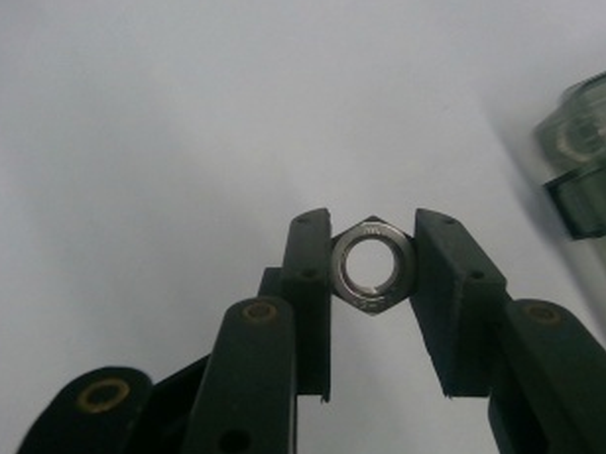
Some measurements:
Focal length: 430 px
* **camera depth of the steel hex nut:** 18 cm
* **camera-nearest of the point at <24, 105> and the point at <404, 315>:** the point at <404, 315>
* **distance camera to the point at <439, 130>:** 19 cm
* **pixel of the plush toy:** not in frame
